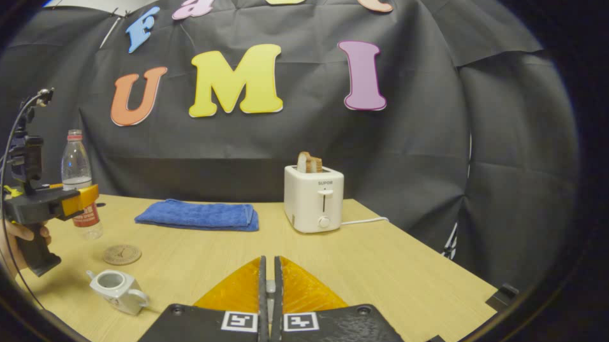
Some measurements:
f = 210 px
The white toaster at <314, 199> — depth?
Options: 47.6 cm | 196.1 cm | 96.6 cm
47.6 cm
In this picture, how far from the camera is the folded blue cloth at <196, 214>?
Options: 52.8 cm | 29.1 cm
52.8 cm
How far is the coaster at <121, 254> from where the picture was taken?
Options: 15.7 cm | 26.3 cm
26.3 cm
Next: the spot at pixel <362, 128> or the wooden table at <386, 265>, which is closer to the camera?
Options: the spot at pixel <362, 128> | the wooden table at <386, 265>
the wooden table at <386, 265>
Give the depth of the spot at pixel <192, 137> relative to the camera.
Options: 67.3 cm | 100.9 cm | 29.9 cm | 44.9 cm
67.3 cm
